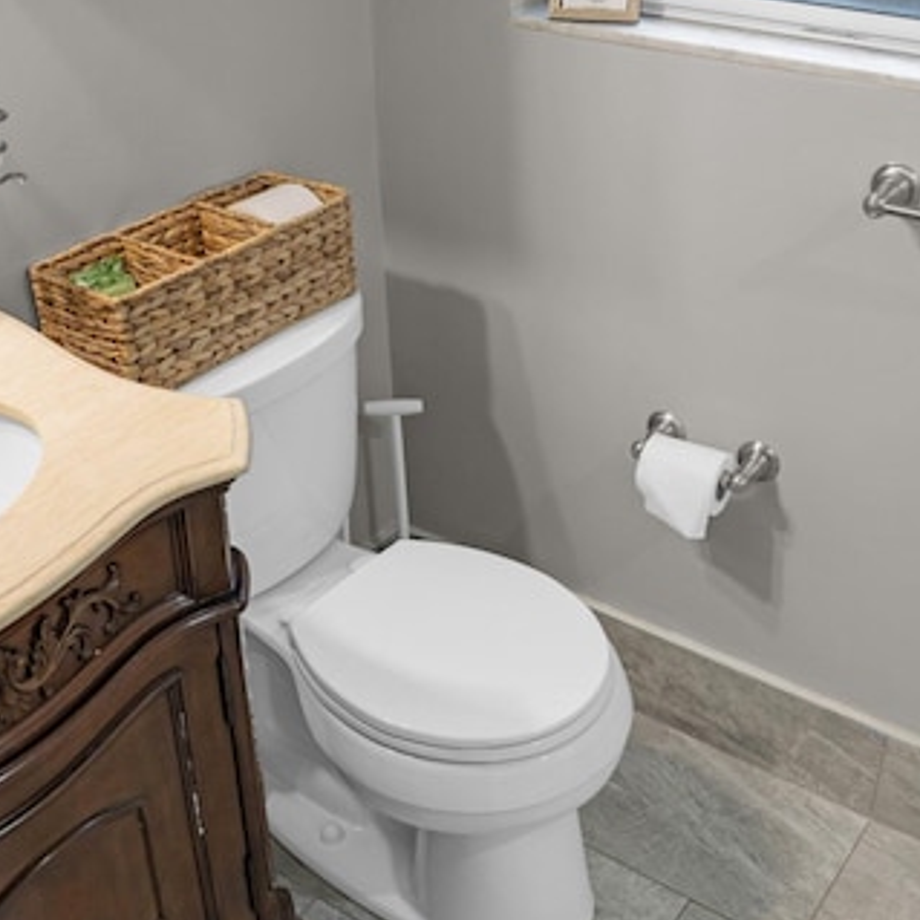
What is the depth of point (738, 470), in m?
1.997
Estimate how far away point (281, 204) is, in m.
1.849
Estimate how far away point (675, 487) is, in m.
1.996
